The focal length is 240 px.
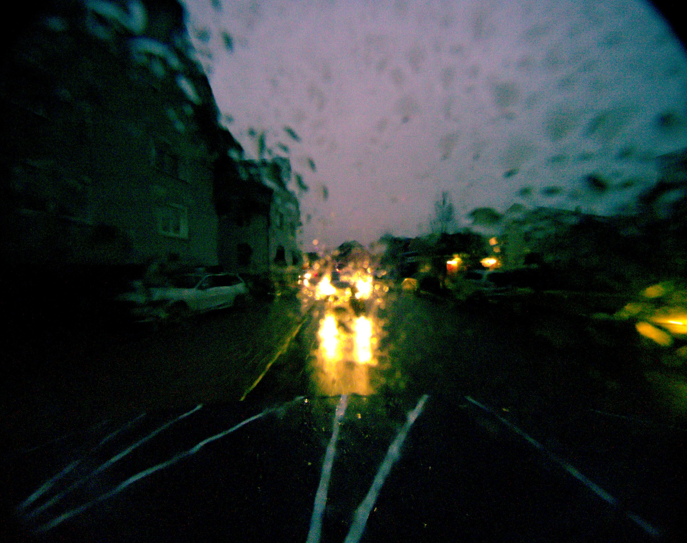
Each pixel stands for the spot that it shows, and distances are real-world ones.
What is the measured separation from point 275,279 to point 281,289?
1.53m

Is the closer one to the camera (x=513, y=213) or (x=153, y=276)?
(x=153, y=276)

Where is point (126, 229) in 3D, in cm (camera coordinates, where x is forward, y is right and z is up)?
(740, -672, 136)

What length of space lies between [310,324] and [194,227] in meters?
6.64

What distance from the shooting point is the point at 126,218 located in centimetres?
739

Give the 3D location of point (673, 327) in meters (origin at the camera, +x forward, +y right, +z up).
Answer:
(4.18, 5.69, -0.91)

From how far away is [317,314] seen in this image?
9.67 m

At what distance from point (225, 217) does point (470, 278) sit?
53.5 ft

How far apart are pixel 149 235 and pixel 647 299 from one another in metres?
12.9

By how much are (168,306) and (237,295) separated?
294 centimetres

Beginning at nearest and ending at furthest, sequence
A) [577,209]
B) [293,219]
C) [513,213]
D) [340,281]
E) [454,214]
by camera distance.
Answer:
[340,281] < [454,214] < [293,219] < [513,213] < [577,209]

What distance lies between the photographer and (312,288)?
22843mm

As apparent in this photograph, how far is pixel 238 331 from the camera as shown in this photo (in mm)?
6748

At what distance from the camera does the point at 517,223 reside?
30801 millimetres

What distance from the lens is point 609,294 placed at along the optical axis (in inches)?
198

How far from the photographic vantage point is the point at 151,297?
6.54 m

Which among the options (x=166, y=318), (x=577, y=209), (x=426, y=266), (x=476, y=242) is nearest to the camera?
(x=166, y=318)

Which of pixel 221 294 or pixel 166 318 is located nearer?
pixel 166 318

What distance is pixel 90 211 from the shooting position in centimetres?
649

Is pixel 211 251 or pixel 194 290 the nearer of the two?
pixel 194 290

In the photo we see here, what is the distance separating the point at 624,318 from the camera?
4.66 m

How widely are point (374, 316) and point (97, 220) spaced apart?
8.83 m

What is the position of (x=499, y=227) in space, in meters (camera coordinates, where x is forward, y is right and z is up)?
(33.25, 21.37, 6.37)
